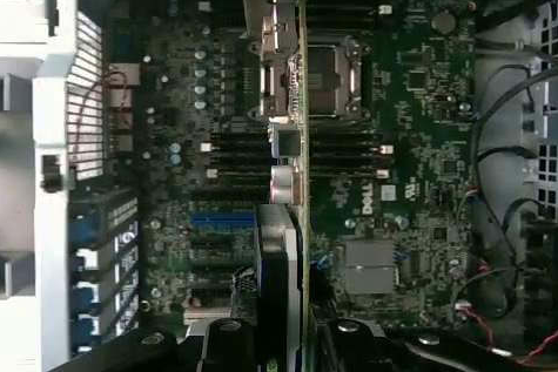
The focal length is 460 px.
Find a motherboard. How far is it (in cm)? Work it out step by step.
Position in the image: (382, 83)
Endpoints: (118, 151), (468, 151)
Span in the image = 468 - 118 = 350 px
Real span ≈ 29.6 cm
Distance from the camera = focal length · real span / span in the image = 460 · 29.6 / 350 = 38.9 cm
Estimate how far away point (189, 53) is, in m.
0.387
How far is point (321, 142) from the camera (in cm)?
39.0
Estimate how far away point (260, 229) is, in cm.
14.4
